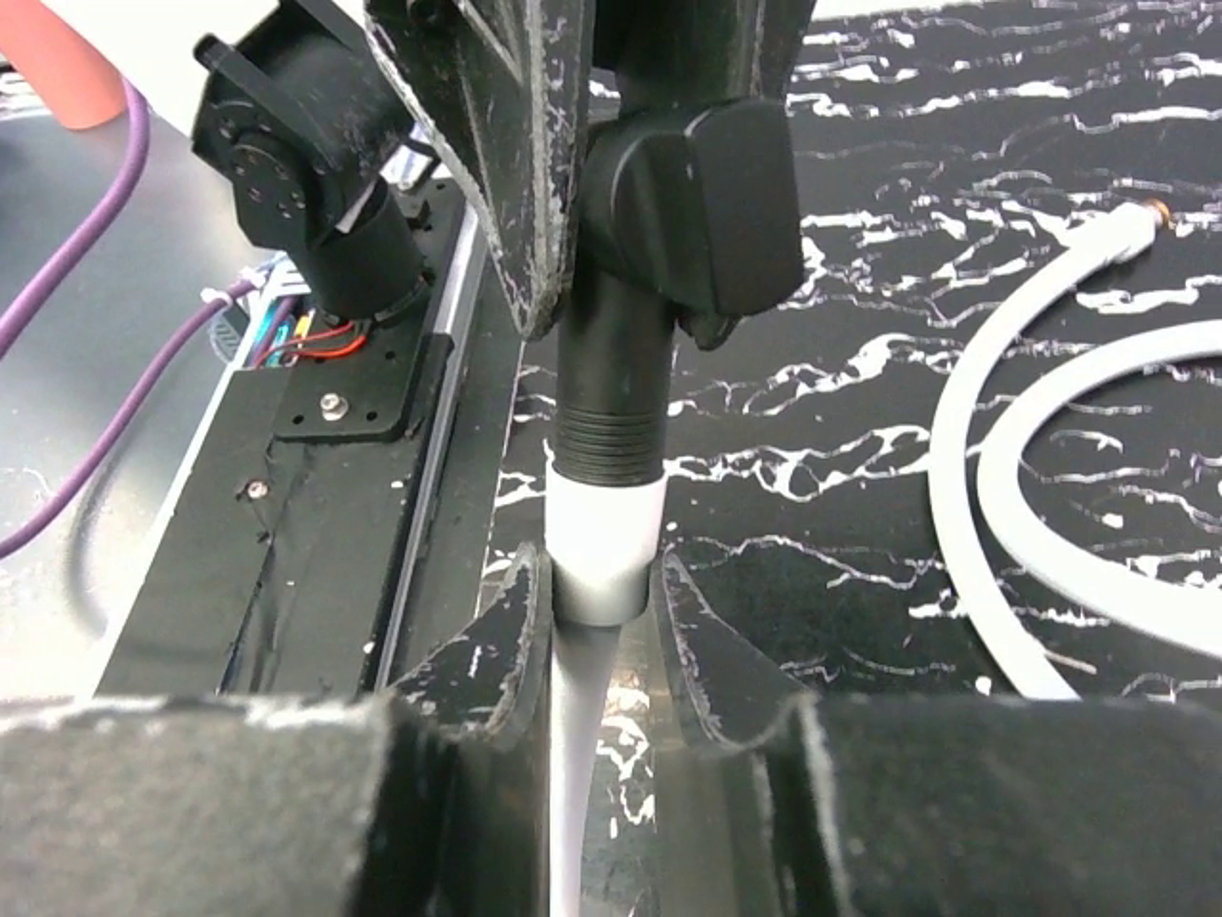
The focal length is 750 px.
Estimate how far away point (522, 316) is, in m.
0.115
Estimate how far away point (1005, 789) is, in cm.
3.1
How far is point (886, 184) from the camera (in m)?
0.422
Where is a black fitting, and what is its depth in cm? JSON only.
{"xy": [617, 329], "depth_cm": 11.7}
